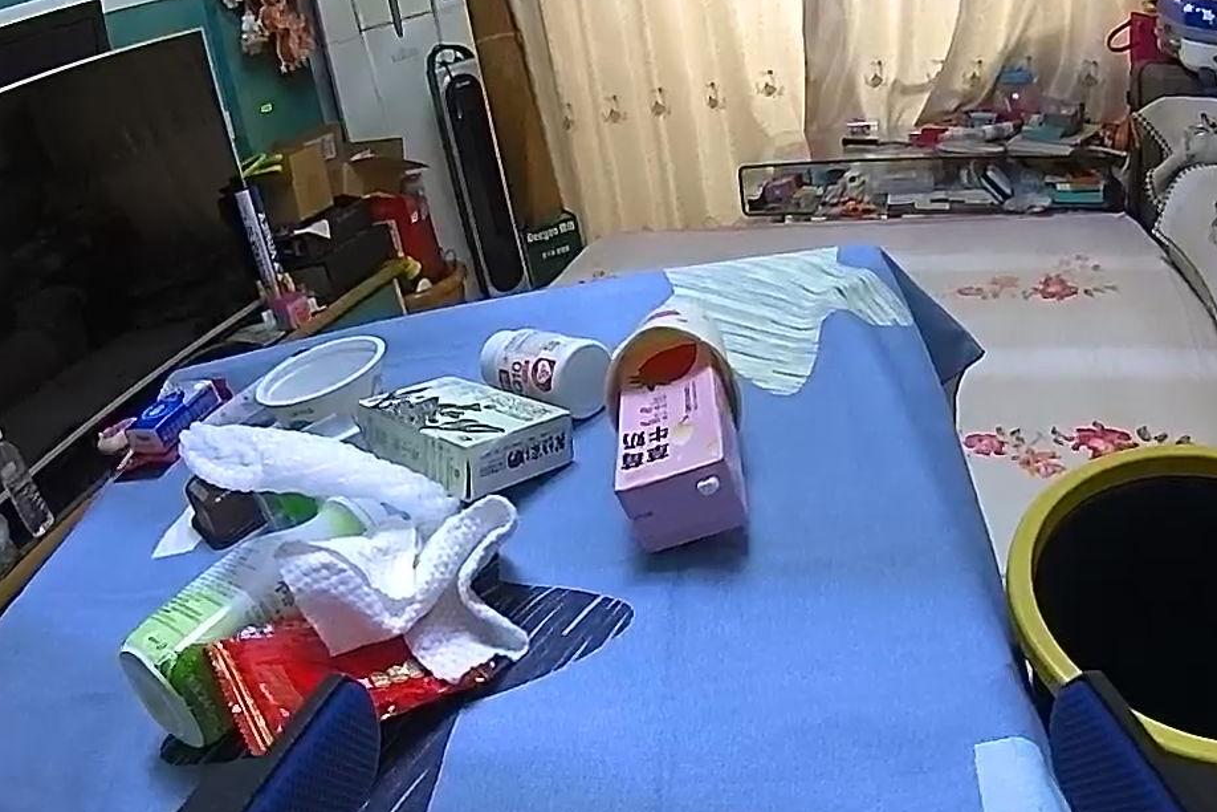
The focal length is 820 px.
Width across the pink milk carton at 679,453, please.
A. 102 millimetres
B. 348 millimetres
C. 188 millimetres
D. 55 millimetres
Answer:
D
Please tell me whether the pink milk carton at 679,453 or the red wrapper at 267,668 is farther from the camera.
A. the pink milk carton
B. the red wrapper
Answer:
A
